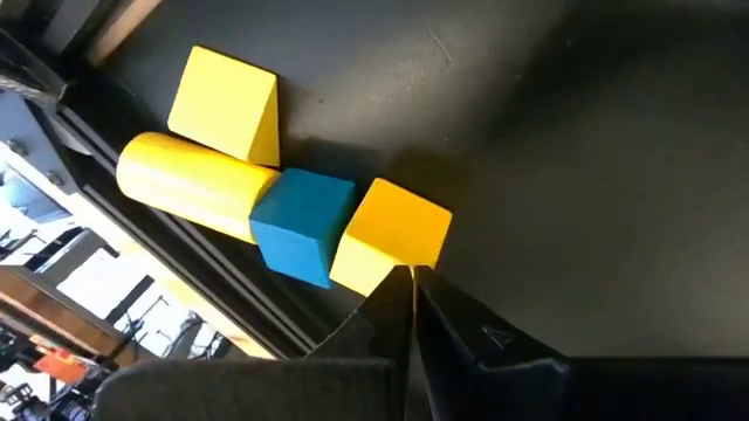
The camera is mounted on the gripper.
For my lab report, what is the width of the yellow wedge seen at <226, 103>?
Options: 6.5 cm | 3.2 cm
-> 3.2 cm
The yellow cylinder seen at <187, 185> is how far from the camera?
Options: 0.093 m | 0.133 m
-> 0.133 m
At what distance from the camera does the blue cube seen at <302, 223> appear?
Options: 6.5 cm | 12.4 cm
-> 12.4 cm
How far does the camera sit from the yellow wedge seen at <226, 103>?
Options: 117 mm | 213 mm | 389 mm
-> 117 mm
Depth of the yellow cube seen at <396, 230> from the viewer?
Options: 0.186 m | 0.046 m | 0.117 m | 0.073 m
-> 0.117 m
